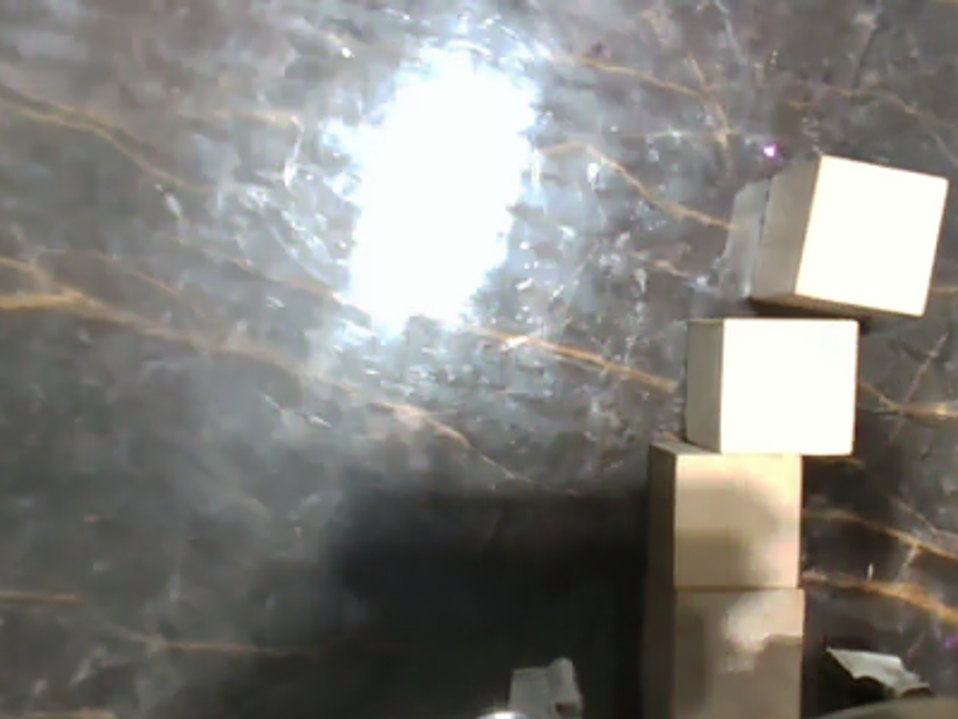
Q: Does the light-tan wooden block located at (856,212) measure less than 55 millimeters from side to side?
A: Yep.
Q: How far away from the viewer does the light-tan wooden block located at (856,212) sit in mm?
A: 235 millimeters.
